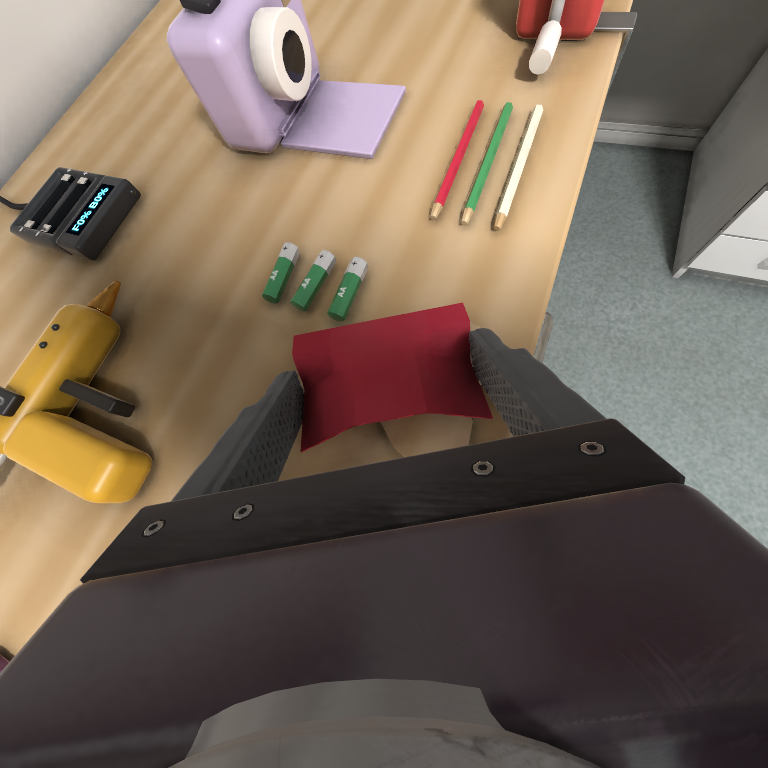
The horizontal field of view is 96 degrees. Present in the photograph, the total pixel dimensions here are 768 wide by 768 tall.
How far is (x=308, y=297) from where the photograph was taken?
0.844 feet

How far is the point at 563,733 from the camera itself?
0.109 ft

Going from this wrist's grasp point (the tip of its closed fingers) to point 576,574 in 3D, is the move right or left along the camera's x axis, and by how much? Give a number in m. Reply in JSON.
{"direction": "right", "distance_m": 0.025}

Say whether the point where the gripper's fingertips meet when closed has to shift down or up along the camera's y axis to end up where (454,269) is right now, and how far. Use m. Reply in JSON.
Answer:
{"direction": "up", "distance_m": 0.079}

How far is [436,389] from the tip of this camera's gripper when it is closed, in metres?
0.035

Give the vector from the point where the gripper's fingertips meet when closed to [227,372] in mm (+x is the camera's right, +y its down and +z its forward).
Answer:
(-119, -2, 74)

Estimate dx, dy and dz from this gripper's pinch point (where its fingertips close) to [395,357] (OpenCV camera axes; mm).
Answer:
(6, -7, -9)

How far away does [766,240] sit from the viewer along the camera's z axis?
838mm

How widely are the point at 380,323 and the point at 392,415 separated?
0.210ft

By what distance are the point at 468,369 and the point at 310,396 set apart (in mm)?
86

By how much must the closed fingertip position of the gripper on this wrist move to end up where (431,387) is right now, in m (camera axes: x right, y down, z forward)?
(0.022, 0.009, -0.023)

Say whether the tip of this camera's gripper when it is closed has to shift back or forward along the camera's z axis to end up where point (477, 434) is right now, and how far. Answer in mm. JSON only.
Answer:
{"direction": "forward", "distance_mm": 28}

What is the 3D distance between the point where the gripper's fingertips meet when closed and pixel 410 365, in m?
0.020

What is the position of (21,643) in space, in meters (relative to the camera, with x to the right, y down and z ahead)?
(-0.232, 0.166, 0.218)

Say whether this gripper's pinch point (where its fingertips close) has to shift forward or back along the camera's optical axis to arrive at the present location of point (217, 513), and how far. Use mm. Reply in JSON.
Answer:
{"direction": "back", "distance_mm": 112}

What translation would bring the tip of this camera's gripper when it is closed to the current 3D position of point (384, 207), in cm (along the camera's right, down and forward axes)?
(0.0, -14.1, 10.1)

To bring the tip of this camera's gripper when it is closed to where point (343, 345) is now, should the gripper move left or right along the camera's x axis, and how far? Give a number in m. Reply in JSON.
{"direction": "left", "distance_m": 0.023}

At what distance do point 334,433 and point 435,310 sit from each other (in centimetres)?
9.1

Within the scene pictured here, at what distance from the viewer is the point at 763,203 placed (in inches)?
30.07

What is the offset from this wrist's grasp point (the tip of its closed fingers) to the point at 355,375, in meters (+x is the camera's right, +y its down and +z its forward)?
(-0.015, 0.003, -0.013)
